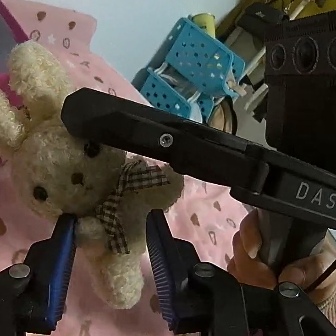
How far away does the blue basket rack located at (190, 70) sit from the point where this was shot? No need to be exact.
88 cm
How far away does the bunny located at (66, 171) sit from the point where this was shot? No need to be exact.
11 cm
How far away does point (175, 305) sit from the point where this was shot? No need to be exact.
7 cm
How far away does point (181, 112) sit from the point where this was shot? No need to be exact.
92 cm
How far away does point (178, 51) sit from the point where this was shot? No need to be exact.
88 cm
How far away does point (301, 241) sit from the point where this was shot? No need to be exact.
15 cm
